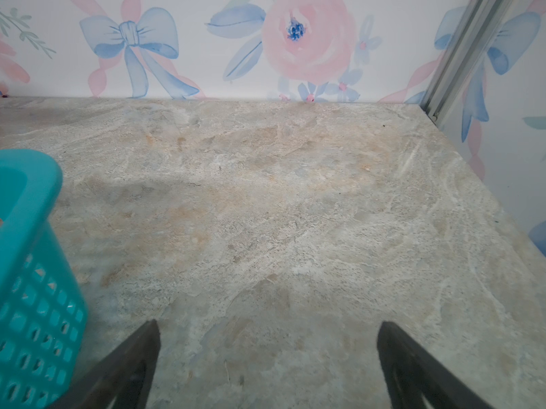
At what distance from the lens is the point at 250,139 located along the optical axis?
31.8 centimetres

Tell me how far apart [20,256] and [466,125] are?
0.494 m

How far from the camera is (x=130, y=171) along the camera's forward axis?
27.1 centimetres

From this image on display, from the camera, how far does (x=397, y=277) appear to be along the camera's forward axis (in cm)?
19.1

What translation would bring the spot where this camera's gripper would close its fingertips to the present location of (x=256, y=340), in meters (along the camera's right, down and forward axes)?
(-0.014, 0.038, 0.065)

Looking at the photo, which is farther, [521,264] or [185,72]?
[185,72]

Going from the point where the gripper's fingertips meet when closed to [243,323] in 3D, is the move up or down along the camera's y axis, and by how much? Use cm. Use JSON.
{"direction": "down", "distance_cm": 3.0}

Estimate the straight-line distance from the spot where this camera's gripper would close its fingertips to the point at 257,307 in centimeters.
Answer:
8.2

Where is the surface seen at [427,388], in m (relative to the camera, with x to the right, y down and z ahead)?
(0.045, 0.050, 0.066)

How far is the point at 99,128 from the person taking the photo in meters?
0.328

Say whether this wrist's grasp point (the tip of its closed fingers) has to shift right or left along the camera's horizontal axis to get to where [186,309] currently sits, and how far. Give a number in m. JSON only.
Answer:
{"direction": "left", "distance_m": 0.066}

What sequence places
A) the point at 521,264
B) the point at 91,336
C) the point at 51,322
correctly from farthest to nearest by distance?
the point at 521,264, the point at 91,336, the point at 51,322

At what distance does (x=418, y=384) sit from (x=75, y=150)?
38.8 cm

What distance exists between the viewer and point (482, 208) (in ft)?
0.804

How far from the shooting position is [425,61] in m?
0.368

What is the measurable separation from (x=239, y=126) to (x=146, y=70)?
7.49 inches

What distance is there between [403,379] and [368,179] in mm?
218

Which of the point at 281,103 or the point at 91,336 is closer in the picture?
the point at 91,336

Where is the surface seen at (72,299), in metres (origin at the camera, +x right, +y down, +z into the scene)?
(-0.126, 0.056, 0.146)

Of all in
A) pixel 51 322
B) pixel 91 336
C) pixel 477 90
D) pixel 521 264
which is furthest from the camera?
pixel 477 90

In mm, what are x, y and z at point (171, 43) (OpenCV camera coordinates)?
(-157, -232, 356)

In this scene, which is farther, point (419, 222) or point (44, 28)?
point (44, 28)

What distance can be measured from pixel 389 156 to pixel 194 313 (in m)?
0.281

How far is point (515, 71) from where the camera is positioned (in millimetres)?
284

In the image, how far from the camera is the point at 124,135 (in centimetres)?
31.8

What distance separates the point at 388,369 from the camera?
0.086 metres
